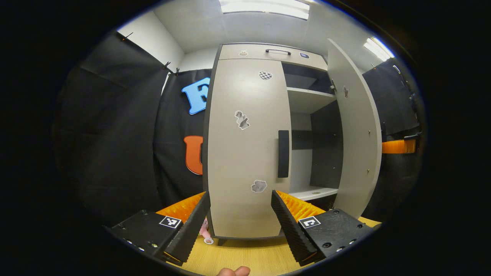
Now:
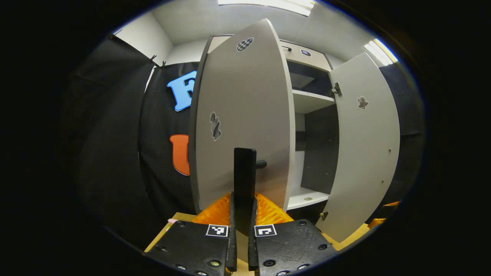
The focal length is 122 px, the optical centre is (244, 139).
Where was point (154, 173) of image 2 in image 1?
[167, 172]
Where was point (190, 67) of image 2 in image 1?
[202, 74]
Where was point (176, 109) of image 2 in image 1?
[190, 112]
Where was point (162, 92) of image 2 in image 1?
[177, 97]
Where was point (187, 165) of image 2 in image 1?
[200, 165]
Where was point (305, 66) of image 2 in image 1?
[305, 67]
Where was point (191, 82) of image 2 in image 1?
[205, 87]
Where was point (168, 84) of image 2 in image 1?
[183, 89]
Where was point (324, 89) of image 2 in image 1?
[325, 87]
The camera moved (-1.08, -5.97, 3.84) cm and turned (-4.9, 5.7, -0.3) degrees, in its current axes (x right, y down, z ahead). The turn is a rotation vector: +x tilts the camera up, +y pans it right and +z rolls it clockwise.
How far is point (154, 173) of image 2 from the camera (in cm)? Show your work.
Same point in image 1: (167, 172)
Lens distortion: too large to triangulate
Estimated depth ~ 61.1 cm
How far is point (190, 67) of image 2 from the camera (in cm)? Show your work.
Same point in image 1: (202, 74)
Lens distortion: too large to triangulate
Estimated depth ~ 71.2 cm
